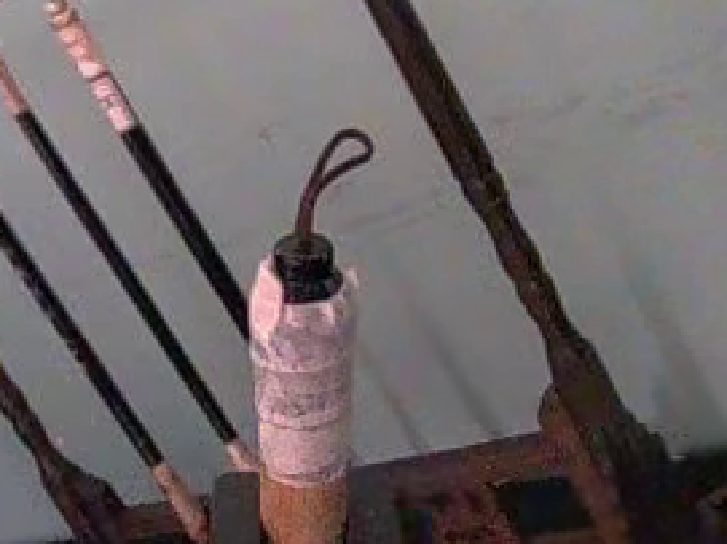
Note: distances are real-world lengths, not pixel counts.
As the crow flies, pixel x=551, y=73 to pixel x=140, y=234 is 241 mm.
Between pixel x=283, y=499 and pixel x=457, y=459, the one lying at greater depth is pixel x=457, y=459.
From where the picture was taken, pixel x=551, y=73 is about 431 mm away.
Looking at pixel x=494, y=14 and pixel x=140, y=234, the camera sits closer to pixel x=494, y=14.
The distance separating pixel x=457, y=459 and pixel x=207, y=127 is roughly 203 mm.
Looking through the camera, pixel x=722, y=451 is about 510 mm away.
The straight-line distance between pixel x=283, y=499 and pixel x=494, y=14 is 314 mm.
